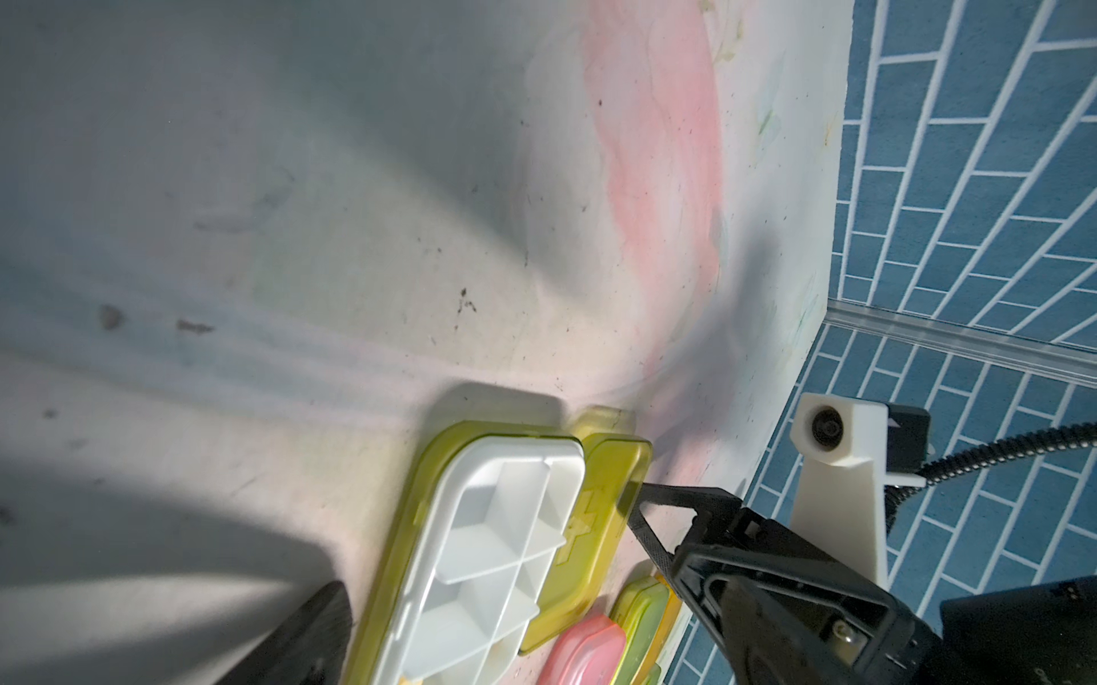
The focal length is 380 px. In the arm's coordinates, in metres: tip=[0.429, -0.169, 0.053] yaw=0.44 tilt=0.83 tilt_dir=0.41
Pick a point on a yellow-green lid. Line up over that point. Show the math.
Yellow-green lid: pixel (619, 455)
Spot straight below the gripper: (454, 509)
Gap right in the image ≈ 0.085 m
Gap up in the image ≈ -0.030 m, ignoring height (the point only appears above the landing spot because of the viewpoint)
Image right, in the arm's axes = (cos(yaw), sin(yaw)) = (cos(0.44), sin(0.44)) = (0.905, 0.426)
Image up, in the arm's axes = (-sin(yaw), cos(yaw)) = (-0.426, 0.905)
Move = gap right × image right + gap up × image up = 0.085 × (0.905, 0.426) + (-0.030) × (-0.426, 0.905) = (0.090, 0.009) m
Goal = tip + move = (0.429, -0.169) + (0.090, 0.009) = (0.519, -0.160) m
Distance to move = √(0.090² + 0.009²) = 0.090 m
Lined up before the move (within 0.02 m)? 0.090 ≥ 0.02, so no
